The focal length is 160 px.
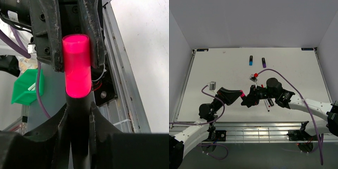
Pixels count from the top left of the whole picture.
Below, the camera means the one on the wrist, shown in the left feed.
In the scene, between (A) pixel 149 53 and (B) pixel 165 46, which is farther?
(A) pixel 149 53

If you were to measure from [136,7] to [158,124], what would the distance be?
33.6 centimetres

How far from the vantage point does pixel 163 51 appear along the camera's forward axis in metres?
0.35

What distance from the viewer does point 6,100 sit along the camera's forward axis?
229.7 centimetres

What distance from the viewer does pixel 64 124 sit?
0.297 feet

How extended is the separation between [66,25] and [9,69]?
178.3 cm

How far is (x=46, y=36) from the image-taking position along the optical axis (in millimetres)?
142

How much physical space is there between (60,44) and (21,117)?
748 mm

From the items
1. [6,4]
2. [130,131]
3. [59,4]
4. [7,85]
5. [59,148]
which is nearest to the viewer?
[59,148]

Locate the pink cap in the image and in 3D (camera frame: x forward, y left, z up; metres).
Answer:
[76,66], at (0.088, 0.005, 0.010)

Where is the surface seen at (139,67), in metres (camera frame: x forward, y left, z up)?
(0.383, -0.133, 0.041)

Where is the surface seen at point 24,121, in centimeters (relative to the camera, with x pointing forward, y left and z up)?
(73.6, 28.0, -17.4)

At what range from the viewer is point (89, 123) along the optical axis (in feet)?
0.30

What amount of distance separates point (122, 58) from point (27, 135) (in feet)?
1.32

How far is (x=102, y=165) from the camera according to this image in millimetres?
50

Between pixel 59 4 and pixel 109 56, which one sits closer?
pixel 59 4

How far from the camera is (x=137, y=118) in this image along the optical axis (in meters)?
0.35

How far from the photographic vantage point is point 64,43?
8.4cm
